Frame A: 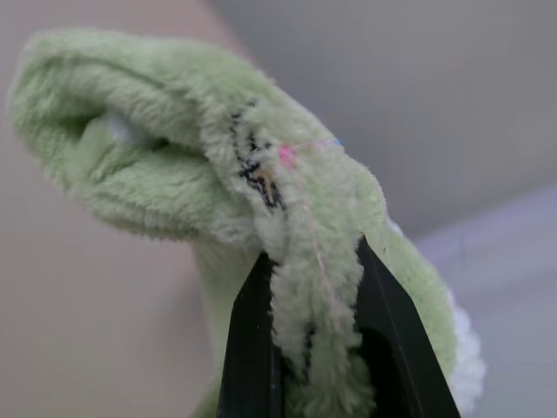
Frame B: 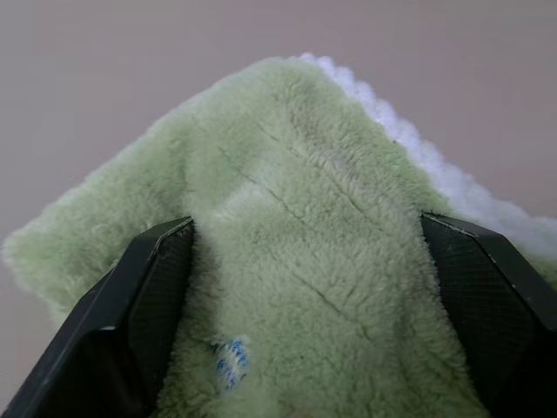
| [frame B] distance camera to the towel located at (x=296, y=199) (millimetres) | 89 |
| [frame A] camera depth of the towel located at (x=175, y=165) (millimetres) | 71 |
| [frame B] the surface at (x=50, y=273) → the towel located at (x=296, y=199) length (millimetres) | 61 |
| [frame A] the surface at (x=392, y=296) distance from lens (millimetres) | 65 |
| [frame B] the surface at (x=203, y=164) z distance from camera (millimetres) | 101 |
